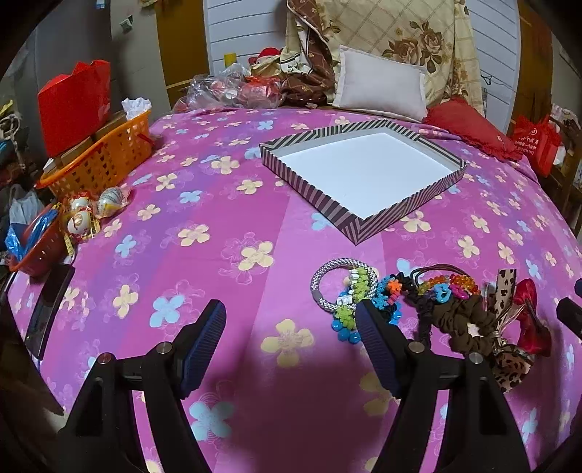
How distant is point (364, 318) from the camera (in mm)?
101

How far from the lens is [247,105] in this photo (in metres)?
0.74

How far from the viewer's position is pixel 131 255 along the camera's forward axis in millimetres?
233

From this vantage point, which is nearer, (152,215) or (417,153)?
(152,215)

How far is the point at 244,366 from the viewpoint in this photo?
152 mm

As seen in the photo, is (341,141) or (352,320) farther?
(341,141)

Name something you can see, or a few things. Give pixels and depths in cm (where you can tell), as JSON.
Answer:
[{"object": "pink flowered bedspread", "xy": [225, 203], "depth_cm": 29.1}, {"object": "orange plastic basket", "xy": [106, 157]}, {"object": "grey braided bangle", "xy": [329, 281]}]

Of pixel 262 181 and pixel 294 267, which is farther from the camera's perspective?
pixel 262 181

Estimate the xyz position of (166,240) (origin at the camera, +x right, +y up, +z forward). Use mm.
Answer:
(-156, 5, 248)

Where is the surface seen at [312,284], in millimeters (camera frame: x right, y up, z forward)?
(19, -36, 197)

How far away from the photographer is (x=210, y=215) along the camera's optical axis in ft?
0.90

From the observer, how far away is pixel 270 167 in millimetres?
336

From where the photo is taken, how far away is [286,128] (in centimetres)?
48.6

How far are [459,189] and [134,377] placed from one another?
18.46 inches

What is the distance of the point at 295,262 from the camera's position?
0.22 meters

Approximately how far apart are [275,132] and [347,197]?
11.37 inches

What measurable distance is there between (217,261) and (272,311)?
0.08 m
